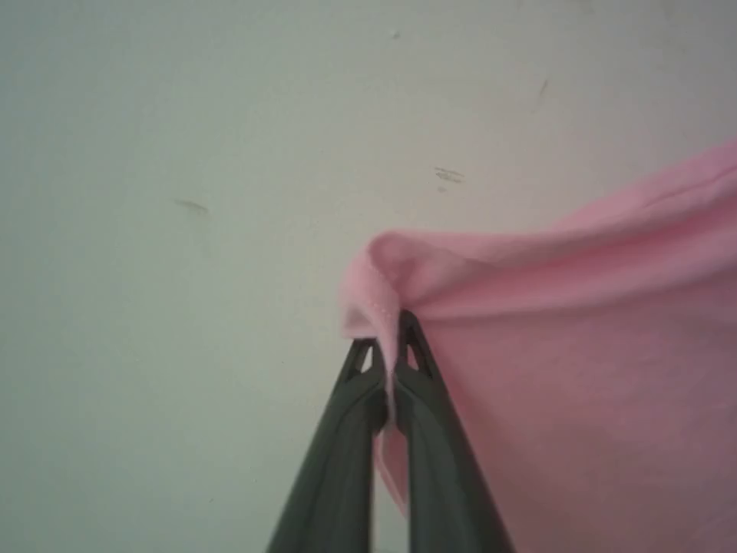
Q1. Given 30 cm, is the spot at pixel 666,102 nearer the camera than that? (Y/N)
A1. Y

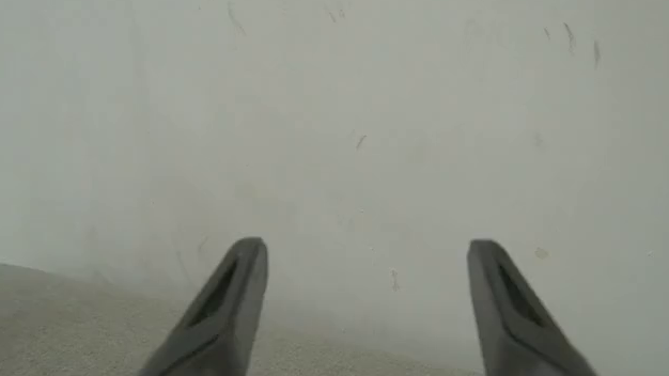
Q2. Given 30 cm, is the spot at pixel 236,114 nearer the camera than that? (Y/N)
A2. N

